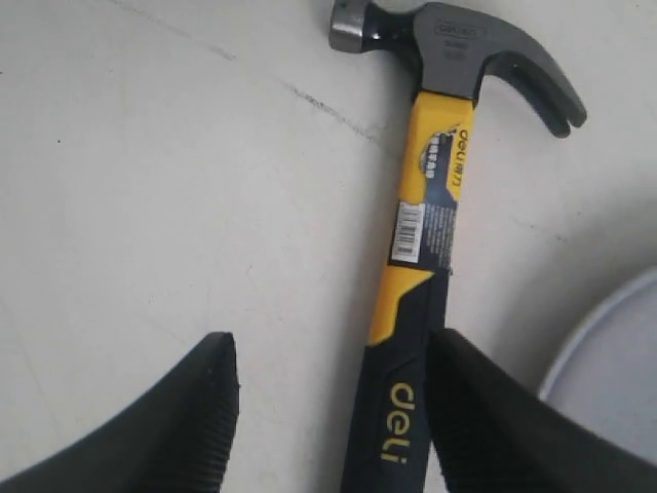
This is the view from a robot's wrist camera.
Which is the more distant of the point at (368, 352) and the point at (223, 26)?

The point at (223, 26)

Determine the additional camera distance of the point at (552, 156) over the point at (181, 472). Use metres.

About 0.139 metres

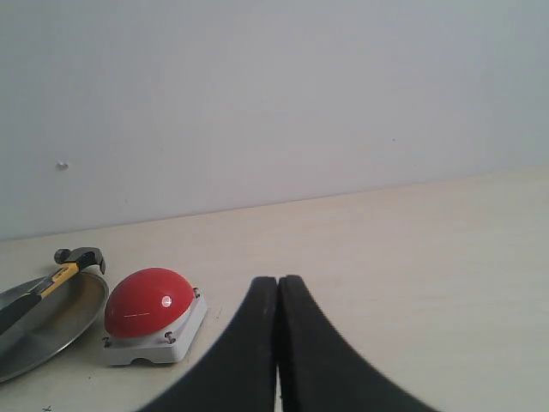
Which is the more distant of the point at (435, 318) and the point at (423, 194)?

The point at (423, 194)

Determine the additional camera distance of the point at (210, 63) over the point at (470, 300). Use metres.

About 0.211 metres

